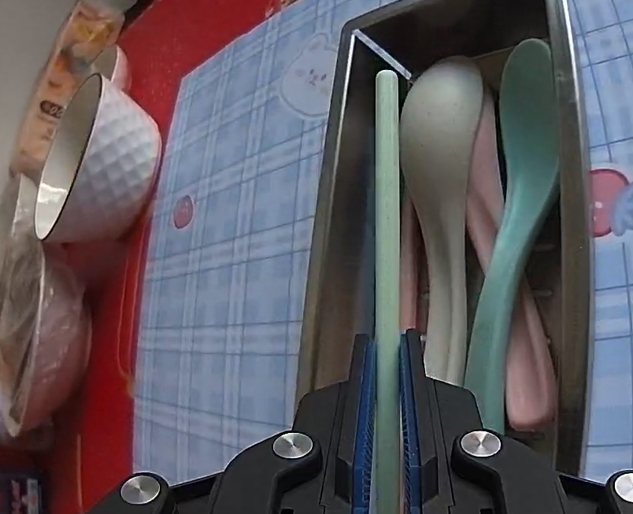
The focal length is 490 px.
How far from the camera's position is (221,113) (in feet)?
1.072

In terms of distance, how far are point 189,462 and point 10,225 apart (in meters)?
0.450

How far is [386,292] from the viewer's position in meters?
0.127

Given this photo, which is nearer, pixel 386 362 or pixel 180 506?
pixel 180 506

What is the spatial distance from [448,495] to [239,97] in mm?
295

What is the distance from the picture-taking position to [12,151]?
2.103ft

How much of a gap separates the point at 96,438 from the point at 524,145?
1.313 ft

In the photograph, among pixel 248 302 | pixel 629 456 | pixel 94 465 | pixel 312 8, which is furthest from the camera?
pixel 94 465

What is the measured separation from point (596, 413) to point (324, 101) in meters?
0.198

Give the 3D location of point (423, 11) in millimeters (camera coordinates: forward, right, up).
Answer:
(166, 39, 94)

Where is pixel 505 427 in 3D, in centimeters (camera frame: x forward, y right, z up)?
(13.4, 5.6, -5.3)

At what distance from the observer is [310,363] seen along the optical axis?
16.0cm

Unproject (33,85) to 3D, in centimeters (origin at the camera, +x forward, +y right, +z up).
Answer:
(66.8, -47.7, 27.0)

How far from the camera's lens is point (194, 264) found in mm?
305

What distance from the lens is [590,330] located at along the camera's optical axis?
0.331 feet

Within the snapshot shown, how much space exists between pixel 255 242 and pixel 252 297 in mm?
30

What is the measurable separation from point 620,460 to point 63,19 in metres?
0.935

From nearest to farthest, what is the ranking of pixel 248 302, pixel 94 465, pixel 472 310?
pixel 472 310
pixel 248 302
pixel 94 465

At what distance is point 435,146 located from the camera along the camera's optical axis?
162 millimetres

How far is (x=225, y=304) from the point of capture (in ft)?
0.890

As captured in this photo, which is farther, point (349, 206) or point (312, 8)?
point (312, 8)

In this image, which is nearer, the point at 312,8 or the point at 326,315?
the point at 326,315

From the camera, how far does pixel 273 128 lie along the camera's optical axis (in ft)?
0.909
